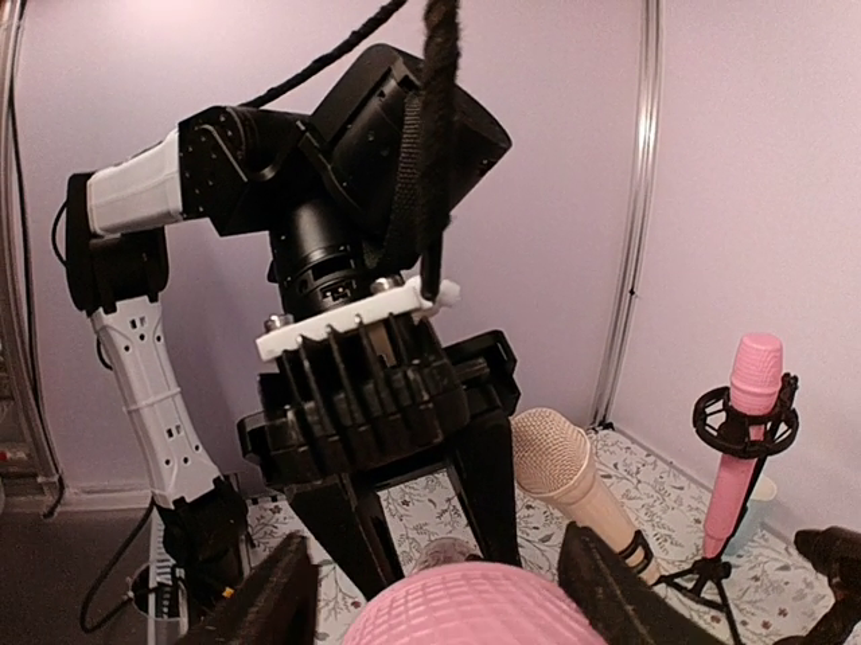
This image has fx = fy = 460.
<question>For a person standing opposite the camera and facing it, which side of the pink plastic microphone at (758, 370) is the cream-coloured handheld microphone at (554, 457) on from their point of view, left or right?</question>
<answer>right</answer>
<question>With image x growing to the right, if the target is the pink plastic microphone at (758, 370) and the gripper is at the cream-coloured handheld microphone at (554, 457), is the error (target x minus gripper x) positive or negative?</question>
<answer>positive</answer>
